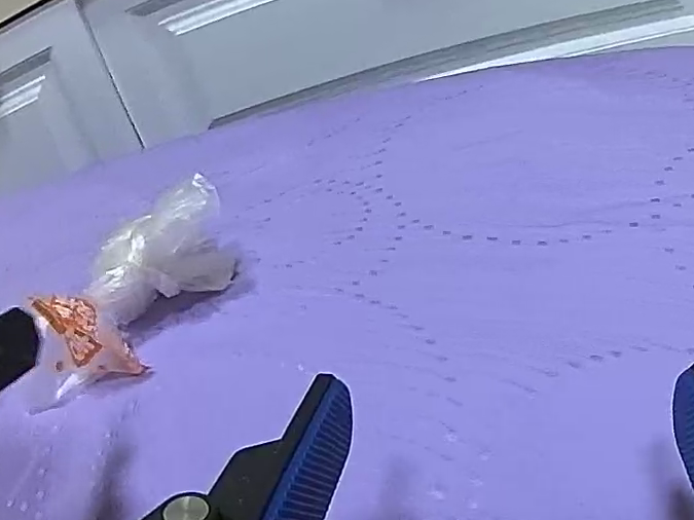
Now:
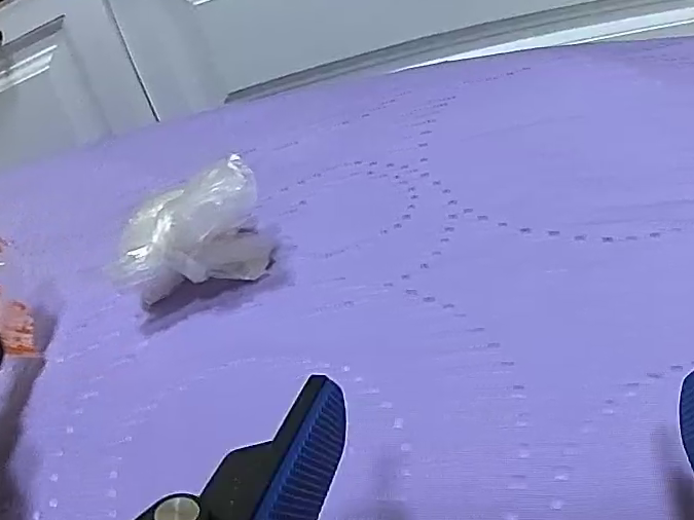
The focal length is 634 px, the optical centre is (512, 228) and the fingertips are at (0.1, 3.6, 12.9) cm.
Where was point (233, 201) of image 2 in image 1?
[198, 216]
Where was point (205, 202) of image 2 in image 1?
[174, 218]
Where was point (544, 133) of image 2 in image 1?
[492, 147]
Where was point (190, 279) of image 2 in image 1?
[163, 293]
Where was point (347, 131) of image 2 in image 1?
[310, 151]
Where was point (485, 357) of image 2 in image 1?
[422, 353]
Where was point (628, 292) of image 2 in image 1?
[560, 291]
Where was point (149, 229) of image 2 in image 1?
[125, 249]
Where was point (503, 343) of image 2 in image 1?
[440, 341]
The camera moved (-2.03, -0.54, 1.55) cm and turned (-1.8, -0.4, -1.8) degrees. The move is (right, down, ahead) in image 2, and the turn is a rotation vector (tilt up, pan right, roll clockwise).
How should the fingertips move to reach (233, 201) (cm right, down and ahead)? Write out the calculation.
In image 1: (198, 216)
Lens distortion: too large to triangulate
Depth by eye ≈ 20.3 cm
Right of the camera ≈ -9.6 cm
Down from the camera ≈ -0.9 cm
Offset = (right, down, depth) − fingertips = (-9.6, -0.9, 20.3) − (0.1, 3.6, 12.9) = (-9.7, -4.5, 7.4) cm
Between the fingers? no
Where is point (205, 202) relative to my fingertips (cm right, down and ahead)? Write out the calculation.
In image 1: (174, 218)
Lens distortion: too large to triangulate
Depth by eye ≈ 19.9 cm
Right of the camera ≈ -10.5 cm
Down from the camera ≈ -0.9 cm
Offset = (right, down, depth) − fingertips = (-10.5, -0.9, 19.9) − (0.1, 3.6, 12.9) = (-10.6, -4.5, 7.0) cm
Between the fingers? no
